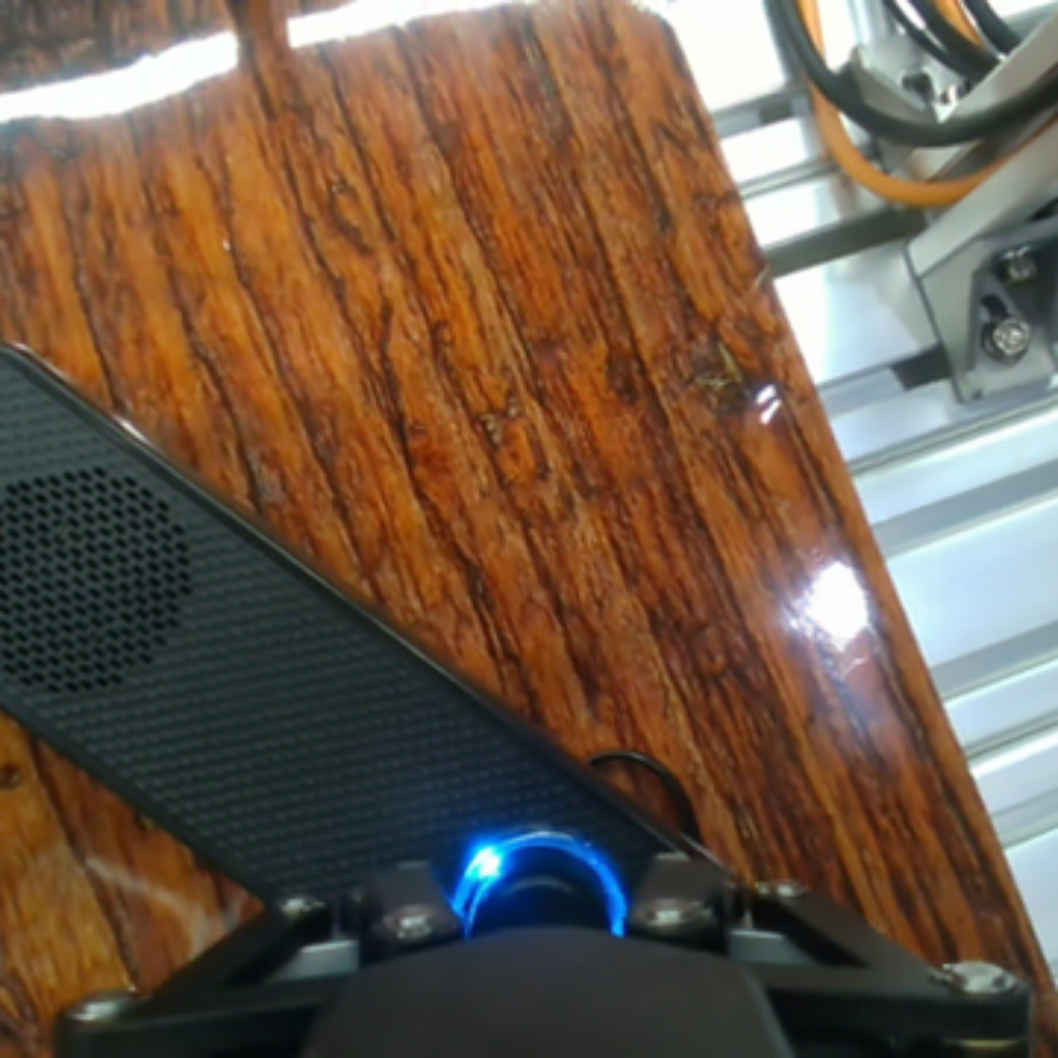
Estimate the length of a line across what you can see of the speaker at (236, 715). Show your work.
True size ≈ 5.7 cm
Opposite edges: (157, 822), (332, 586)
Apparent size = √((332 - 157)² + (822 - 586)²) = 294 px
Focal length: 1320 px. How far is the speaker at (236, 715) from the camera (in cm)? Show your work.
Distance = focal length × true size / apparent size = 1320 × 5.7 / 294 = 25.6 cm
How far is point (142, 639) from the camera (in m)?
0.26
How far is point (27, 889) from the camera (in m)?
0.31
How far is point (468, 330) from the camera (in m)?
0.34
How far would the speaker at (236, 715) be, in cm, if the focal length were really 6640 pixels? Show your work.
Distance = focal length × true size / apparent size = 6640 × 5.7 / 294 = 128.7 cm
